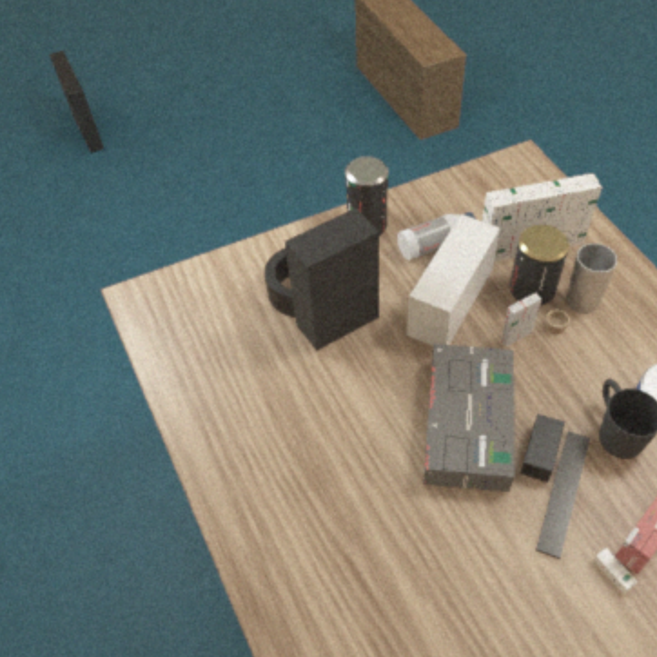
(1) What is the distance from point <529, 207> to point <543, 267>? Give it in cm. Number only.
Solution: 11.0
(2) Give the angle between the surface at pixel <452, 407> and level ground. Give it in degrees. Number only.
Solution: 0
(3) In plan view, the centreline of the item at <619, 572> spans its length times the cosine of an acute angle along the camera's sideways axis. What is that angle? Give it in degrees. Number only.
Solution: 57
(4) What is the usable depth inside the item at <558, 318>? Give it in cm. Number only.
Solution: 1.5
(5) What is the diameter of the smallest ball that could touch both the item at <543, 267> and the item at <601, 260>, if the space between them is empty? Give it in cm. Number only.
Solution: 1.3
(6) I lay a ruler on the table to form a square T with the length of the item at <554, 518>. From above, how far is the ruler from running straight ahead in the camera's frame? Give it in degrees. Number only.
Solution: 67
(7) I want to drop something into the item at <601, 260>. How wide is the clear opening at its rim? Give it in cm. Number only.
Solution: 5.5
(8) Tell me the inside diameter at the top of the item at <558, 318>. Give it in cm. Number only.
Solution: 2.9
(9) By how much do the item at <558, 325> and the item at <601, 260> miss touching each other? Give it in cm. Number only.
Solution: 2.7
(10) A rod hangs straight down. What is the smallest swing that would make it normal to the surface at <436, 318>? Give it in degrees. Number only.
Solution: 89
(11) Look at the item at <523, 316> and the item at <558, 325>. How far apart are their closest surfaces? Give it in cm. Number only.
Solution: 2.2
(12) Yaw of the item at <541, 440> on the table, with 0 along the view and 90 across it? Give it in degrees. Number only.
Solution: 26
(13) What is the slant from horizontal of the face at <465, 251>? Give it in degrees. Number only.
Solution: 0
